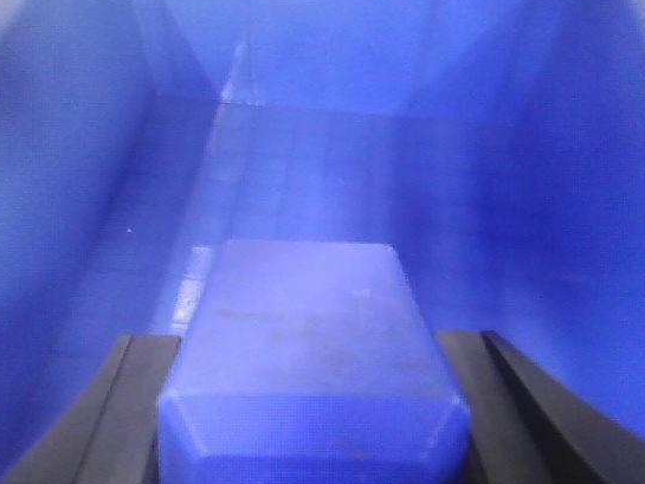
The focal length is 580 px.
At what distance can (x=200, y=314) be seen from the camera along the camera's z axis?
0.310 feet

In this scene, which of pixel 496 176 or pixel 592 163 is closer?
pixel 592 163

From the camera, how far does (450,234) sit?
433 millimetres

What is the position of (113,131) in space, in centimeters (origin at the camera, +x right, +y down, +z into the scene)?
(-15.2, -8.0, 42.1)

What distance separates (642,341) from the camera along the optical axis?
28.5cm

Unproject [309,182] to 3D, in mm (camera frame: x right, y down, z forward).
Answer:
(-10, -46, 456)

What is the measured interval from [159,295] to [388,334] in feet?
1.05

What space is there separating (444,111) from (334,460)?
45.9 cm

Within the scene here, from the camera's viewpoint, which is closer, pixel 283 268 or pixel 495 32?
pixel 283 268

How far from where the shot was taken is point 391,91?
19.22 inches

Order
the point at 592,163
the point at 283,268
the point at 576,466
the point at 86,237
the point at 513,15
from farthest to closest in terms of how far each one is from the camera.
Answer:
the point at 513,15, the point at 86,237, the point at 592,163, the point at 283,268, the point at 576,466

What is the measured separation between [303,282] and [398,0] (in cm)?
37.8

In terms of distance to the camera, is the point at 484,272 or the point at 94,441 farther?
the point at 484,272

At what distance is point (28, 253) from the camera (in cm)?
32.5

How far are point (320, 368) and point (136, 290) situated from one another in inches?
13.08

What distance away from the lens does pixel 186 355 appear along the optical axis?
0.08 meters

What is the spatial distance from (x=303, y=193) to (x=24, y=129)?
0.20 meters

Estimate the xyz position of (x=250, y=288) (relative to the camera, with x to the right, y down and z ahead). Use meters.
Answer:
(-0.012, 0.008, 0.102)

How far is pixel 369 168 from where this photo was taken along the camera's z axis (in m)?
0.47

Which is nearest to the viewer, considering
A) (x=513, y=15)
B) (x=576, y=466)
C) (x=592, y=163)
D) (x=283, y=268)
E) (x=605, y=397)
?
(x=576, y=466)

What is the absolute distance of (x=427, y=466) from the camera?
7.6 centimetres

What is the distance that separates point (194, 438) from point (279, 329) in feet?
0.07

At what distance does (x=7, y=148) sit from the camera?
29.7 cm
